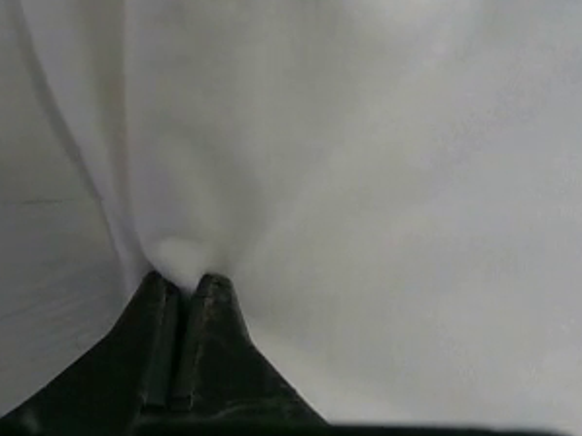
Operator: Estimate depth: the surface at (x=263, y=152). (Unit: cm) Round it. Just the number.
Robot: 14
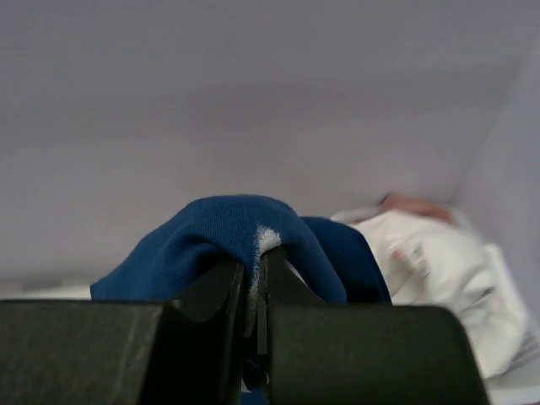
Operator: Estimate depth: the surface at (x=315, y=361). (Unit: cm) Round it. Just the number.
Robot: 3
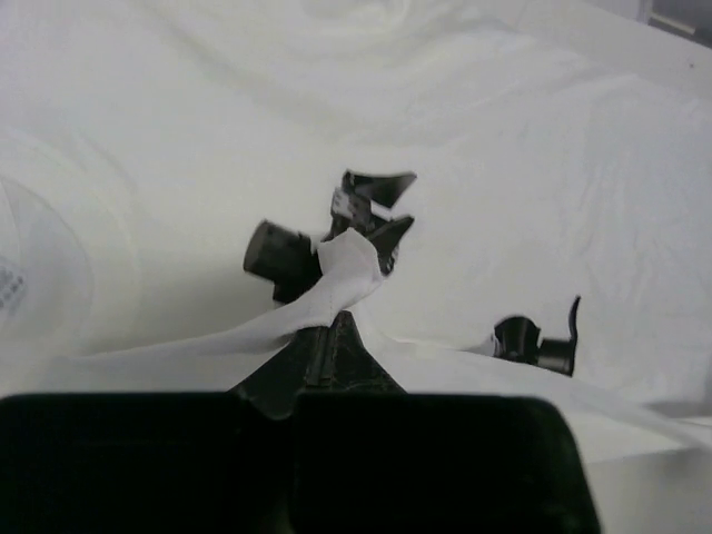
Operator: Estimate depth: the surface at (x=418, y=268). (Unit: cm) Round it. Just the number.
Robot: 33
